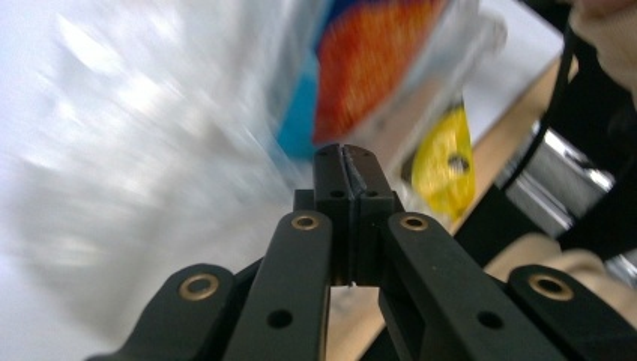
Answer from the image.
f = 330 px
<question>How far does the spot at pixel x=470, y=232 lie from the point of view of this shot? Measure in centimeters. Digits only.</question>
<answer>33.6</answer>
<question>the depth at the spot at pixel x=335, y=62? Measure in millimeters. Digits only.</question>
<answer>125</answer>
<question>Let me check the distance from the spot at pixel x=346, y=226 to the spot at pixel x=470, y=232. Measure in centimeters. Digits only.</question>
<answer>29.6</answer>
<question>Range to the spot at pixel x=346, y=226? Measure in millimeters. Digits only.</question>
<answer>86</answer>
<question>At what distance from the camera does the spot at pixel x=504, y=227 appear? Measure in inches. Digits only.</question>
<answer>14.1</answer>
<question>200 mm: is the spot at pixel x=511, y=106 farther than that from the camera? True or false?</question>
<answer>true</answer>
